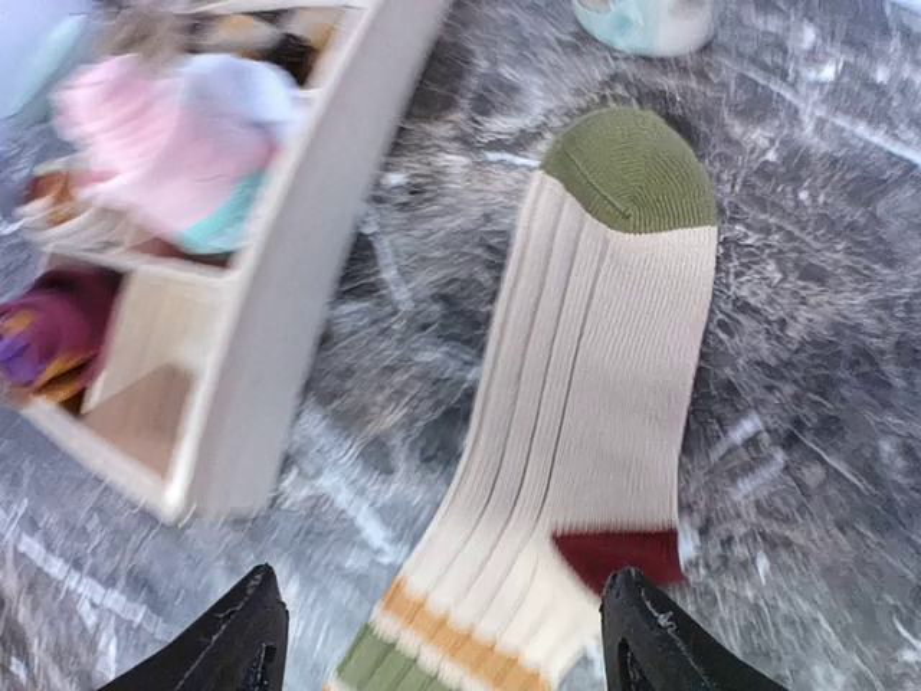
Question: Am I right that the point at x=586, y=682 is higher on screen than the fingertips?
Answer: no

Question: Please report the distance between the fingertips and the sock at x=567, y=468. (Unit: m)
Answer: 0.080 meters

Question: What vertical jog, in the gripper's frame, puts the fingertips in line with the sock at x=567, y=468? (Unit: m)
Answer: down: 0.020 meters

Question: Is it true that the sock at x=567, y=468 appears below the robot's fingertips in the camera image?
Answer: no

